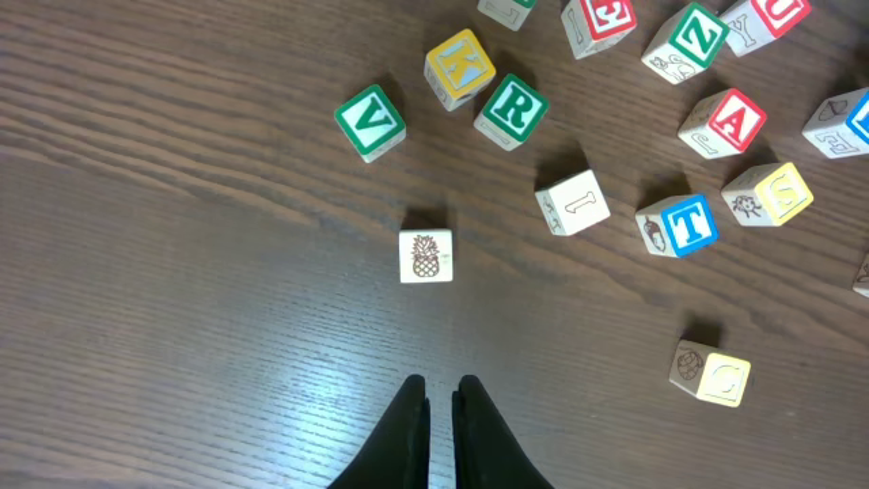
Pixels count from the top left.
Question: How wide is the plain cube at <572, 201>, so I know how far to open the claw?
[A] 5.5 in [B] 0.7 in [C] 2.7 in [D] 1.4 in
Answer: [D] 1.4 in

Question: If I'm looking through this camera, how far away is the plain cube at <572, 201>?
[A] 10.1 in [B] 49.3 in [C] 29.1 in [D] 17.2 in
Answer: [A] 10.1 in

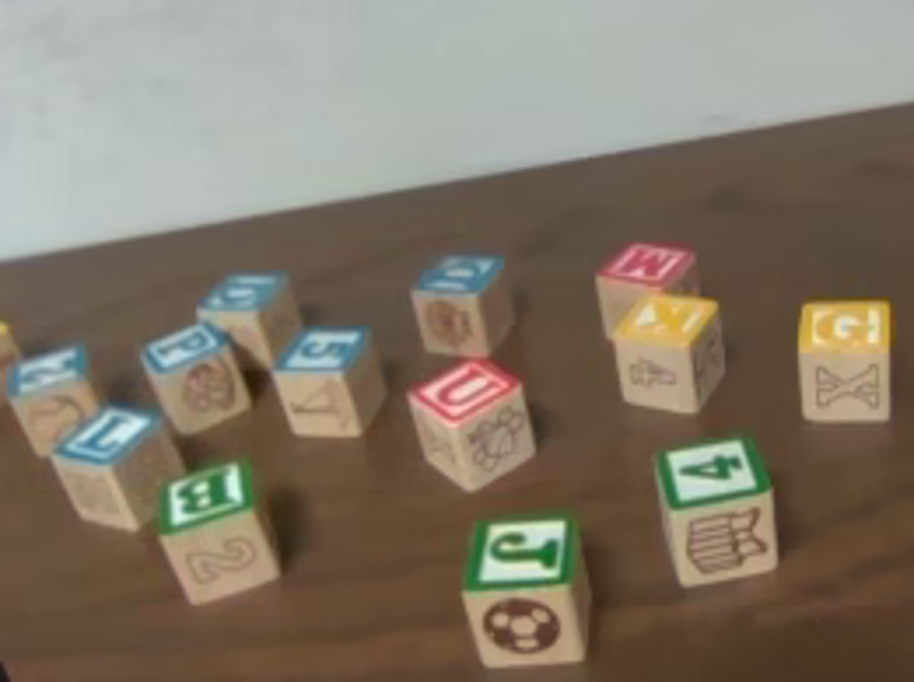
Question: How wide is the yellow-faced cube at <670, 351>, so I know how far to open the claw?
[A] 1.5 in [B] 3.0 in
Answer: [A] 1.5 in

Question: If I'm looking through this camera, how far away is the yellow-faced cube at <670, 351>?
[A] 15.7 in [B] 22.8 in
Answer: [A] 15.7 in

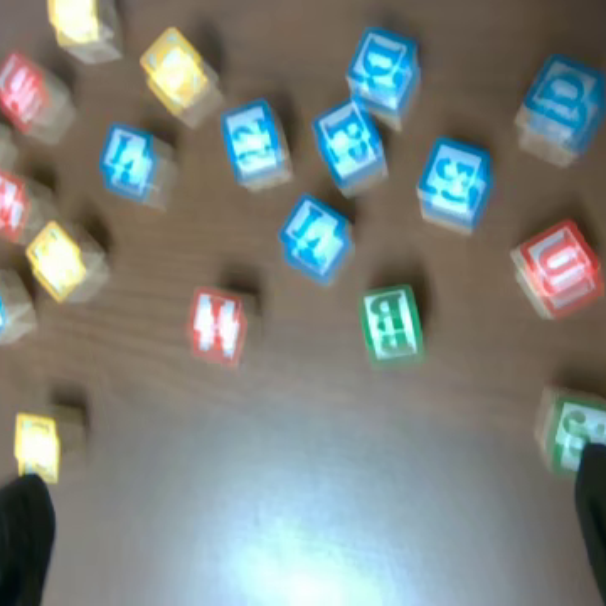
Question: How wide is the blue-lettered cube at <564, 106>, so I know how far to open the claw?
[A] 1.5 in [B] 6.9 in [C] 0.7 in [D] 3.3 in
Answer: [A] 1.5 in

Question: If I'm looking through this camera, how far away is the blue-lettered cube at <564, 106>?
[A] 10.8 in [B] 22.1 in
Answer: [A] 10.8 in

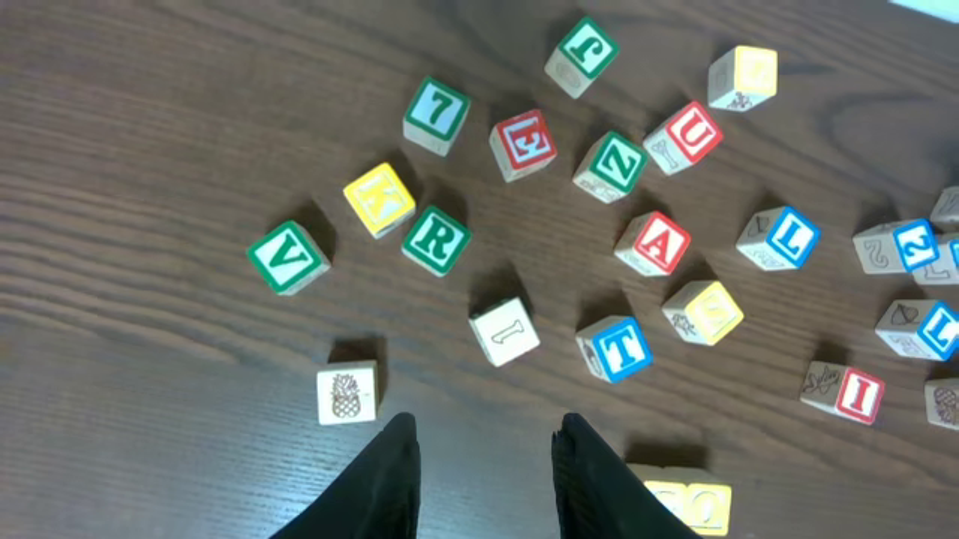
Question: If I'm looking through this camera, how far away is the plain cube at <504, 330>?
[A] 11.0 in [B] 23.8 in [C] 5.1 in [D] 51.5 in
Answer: [A] 11.0 in

